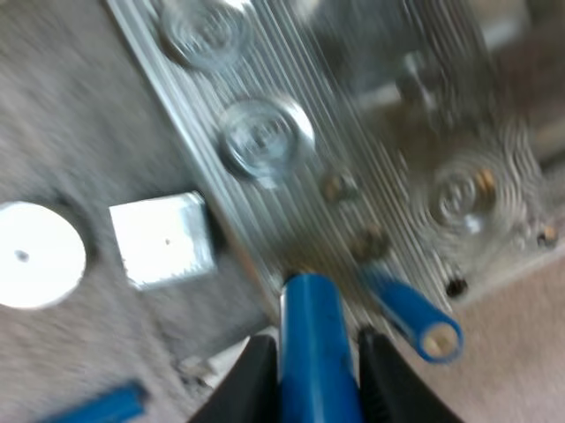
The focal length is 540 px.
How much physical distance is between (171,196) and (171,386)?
10.4cm

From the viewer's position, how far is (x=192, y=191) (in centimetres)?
28.1

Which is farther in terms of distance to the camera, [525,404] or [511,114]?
[525,404]

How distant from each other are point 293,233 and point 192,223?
5.2 centimetres

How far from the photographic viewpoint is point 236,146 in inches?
8.98

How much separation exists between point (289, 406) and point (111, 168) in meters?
0.210

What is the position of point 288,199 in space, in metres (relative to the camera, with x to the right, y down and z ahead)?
(-0.001, -0.009, 0.231)

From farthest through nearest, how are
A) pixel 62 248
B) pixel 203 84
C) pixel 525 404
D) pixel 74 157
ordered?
pixel 525 404
pixel 74 157
pixel 62 248
pixel 203 84

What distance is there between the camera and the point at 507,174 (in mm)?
242

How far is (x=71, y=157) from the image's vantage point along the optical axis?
0.892 ft

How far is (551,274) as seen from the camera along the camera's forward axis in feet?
1.031

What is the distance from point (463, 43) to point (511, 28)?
0.025 m

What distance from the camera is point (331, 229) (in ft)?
0.770

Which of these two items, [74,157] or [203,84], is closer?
[203,84]

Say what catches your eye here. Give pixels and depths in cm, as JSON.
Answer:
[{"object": "blue cylinder", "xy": [311, 335], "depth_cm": 11.5}]

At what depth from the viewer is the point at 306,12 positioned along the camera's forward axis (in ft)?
0.732

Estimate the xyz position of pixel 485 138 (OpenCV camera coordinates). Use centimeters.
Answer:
(8.6, -3.6, 23.8)

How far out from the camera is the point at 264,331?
28.1 cm
